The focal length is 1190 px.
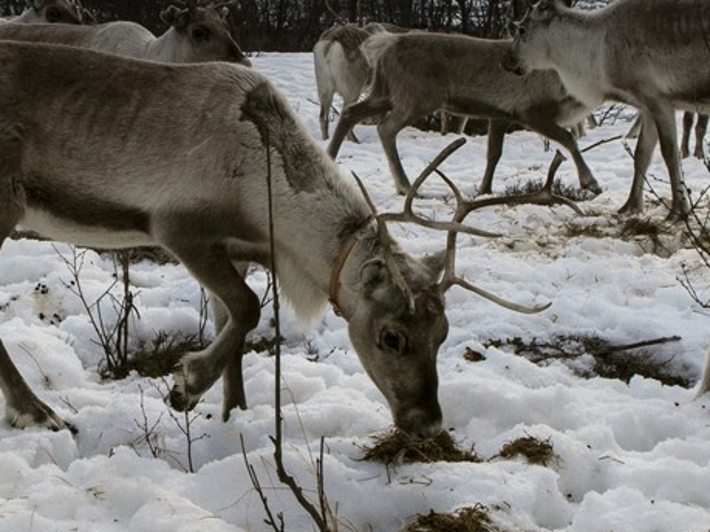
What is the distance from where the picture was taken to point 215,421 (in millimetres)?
4845

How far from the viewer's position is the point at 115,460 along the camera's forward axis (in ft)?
14.2

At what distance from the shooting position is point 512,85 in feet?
36.2

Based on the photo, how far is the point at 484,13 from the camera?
22.9 metres

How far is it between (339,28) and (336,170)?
795 centimetres

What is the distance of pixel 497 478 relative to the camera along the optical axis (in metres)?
4.12

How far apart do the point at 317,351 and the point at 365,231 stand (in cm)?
142

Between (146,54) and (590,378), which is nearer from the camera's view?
(590,378)

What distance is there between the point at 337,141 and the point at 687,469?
25.4 ft

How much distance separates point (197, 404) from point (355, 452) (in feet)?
2.62

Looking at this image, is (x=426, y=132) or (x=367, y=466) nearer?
(x=367, y=466)

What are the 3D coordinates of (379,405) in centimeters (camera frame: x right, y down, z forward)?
(10, 58, 495)

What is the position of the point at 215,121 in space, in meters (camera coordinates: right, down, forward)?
(-0.56, -0.59, 4.88)

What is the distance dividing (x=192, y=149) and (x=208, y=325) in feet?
5.60

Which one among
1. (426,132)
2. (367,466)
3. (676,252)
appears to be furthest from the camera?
(426,132)

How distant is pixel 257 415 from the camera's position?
4.89 m

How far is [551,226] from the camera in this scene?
337 inches

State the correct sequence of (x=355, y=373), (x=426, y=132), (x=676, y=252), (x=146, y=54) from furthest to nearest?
(x=426, y=132), (x=146, y=54), (x=676, y=252), (x=355, y=373)

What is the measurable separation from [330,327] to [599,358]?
1.39 meters

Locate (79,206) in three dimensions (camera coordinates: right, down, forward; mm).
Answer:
(-1129, -246, 4961)

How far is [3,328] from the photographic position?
19.6 ft

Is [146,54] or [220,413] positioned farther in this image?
[146,54]

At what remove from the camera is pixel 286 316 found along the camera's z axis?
6175 mm
